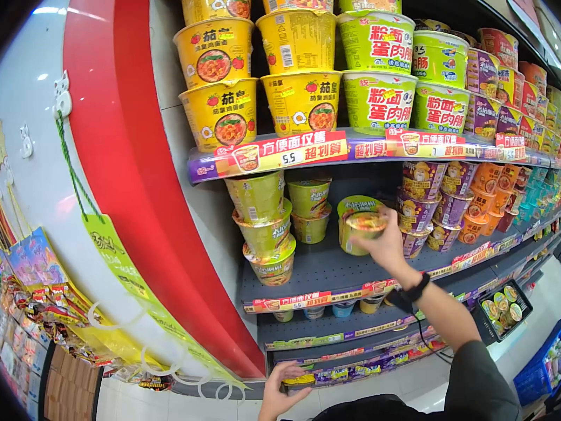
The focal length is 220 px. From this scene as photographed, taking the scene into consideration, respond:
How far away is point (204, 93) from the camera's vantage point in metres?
0.26

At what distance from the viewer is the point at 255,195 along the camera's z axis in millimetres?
408

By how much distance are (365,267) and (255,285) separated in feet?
1.03

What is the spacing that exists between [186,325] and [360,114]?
575 mm

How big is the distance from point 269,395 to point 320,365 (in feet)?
2.40

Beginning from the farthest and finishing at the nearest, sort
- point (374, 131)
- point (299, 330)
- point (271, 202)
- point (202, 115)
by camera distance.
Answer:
point (299, 330), point (271, 202), point (374, 131), point (202, 115)

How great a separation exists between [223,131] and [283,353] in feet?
3.08

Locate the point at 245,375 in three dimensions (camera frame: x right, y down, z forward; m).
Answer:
(-0.156, 0.668, 0.678)

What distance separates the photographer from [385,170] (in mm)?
1241

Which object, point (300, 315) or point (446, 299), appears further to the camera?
point (300, 315)

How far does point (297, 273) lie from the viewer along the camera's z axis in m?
0.59

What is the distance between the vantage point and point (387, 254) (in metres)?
0.41

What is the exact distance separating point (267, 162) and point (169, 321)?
0.35 meters

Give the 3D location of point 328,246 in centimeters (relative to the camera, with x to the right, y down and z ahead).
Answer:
(16.3, 12.3, 71.6)

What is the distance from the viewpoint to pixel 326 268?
581mm

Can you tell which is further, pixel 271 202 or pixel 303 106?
pixel 271 202

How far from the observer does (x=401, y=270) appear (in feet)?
1.25

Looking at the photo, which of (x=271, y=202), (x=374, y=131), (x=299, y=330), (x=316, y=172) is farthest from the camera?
(x=299, y=330)

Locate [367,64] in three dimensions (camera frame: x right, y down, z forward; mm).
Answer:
(133, -232, 260)

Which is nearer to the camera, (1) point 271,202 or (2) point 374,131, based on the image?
(2) point 374,131

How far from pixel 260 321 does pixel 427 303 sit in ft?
2.10

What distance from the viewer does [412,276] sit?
356mm

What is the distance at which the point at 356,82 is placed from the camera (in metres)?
0.28
